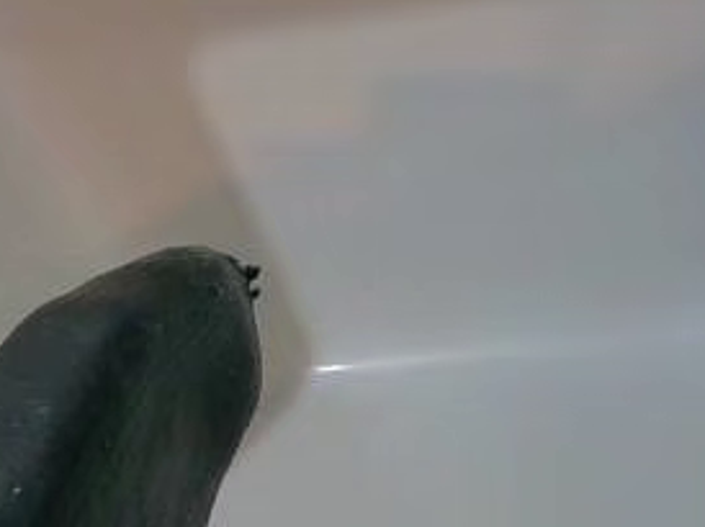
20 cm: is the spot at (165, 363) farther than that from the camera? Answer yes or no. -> no
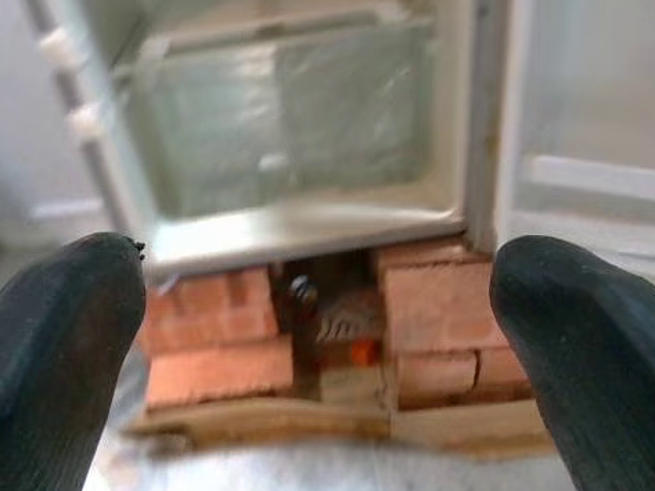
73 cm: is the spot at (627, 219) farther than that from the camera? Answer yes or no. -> no
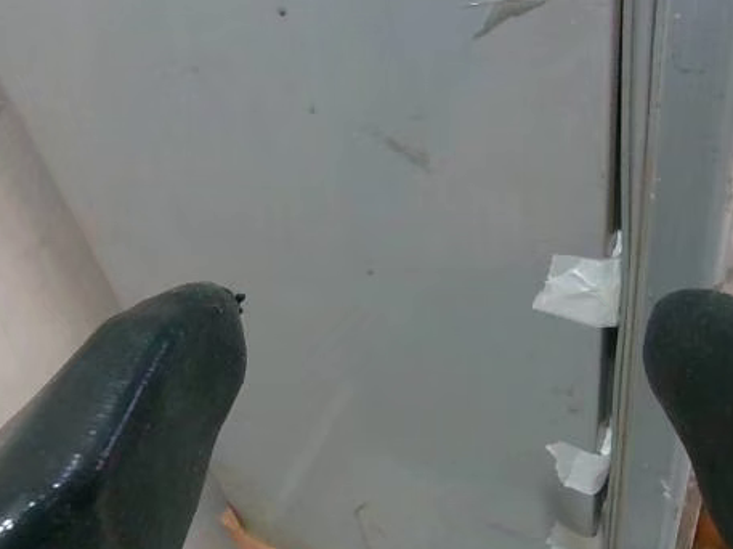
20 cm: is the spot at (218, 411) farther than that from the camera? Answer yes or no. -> no
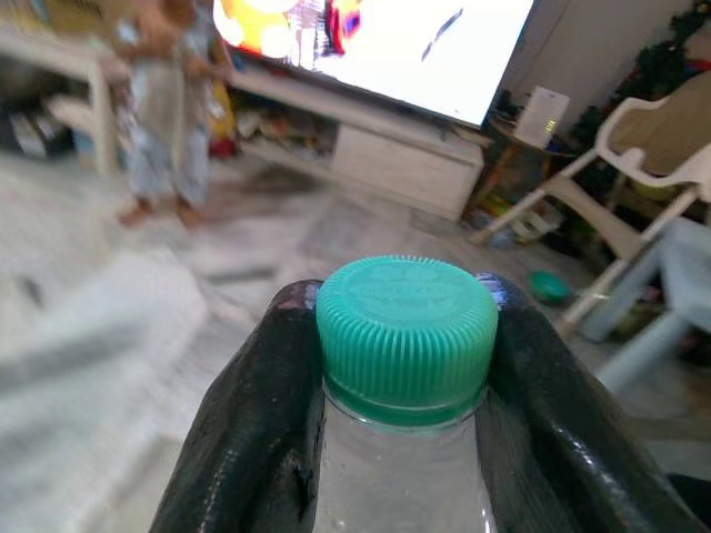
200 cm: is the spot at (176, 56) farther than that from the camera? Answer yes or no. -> no
